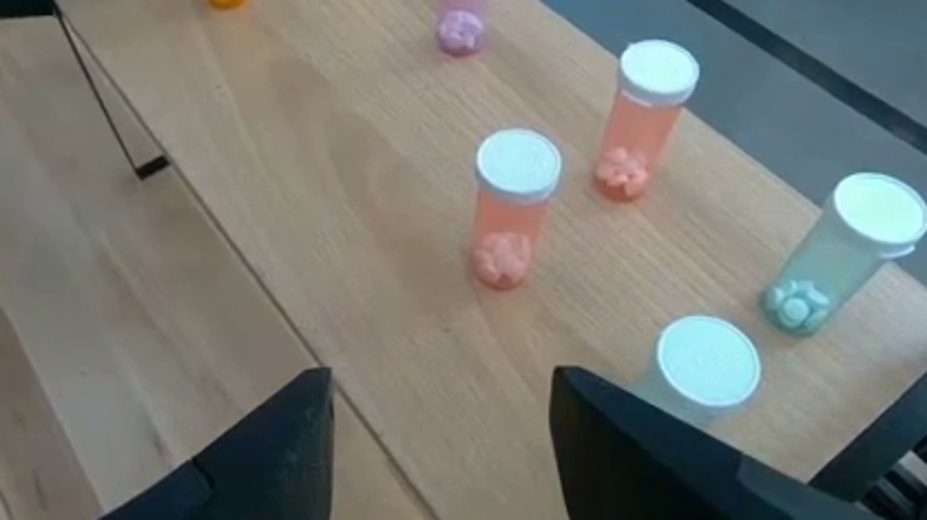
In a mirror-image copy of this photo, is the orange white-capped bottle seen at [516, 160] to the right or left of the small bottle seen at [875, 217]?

right

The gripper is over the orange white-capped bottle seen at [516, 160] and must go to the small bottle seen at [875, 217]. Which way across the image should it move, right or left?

right

